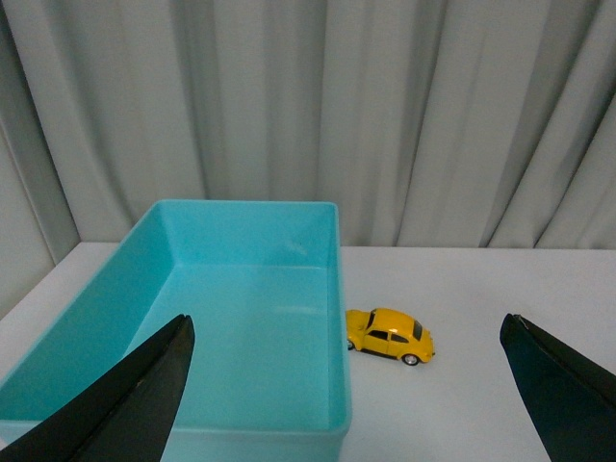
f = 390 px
1. How far does the turquoise bin @ (144, 288) lie from the point of view of this shot?
approximately 46.0cm
2. Check: the white table @ (500, 288) nearer than 70cm to camera?
yep
3. Measure point (58, 258) to the white table @ (500, 288), straight line.
approximately 63.5cm
4. How far back from the lens is point (549, 401)?
approximately 8.4cm
5. What's the depth to point (35, 37)?
approximately 43.3cm
